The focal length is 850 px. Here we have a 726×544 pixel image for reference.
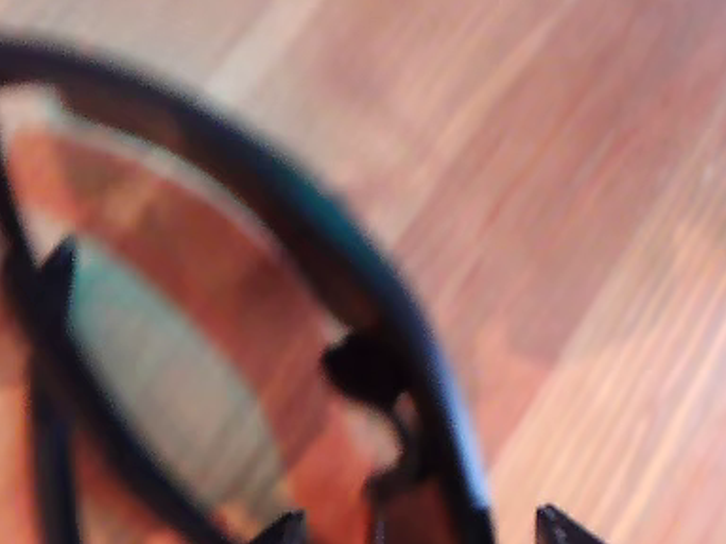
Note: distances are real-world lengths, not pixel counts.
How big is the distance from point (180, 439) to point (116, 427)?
1.2 cm

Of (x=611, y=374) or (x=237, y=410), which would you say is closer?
(x=237, y=410)

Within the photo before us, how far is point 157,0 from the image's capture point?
160mm

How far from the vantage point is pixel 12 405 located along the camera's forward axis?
0.145 metres

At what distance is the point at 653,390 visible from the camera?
7.90 inches

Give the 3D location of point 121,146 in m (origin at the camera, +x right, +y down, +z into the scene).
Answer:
(-0.042, -0.022, 0.155)

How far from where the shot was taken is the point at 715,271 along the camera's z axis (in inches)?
8.31

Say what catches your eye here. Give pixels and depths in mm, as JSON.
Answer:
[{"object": "sunglasses", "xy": [152, 320], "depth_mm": 155}]

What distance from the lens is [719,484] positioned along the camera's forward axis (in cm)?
20.7

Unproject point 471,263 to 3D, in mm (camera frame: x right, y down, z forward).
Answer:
(23, -2, 183)

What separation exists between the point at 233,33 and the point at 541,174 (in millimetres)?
73

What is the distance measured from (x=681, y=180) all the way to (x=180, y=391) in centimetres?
13.0

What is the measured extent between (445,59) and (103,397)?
0.097 metres

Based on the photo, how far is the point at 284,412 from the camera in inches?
6.45

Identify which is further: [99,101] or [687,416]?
[687,416]

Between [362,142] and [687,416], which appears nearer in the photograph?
[362,142]

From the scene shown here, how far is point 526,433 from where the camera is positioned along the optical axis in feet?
0.608

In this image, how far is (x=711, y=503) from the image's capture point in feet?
0.676
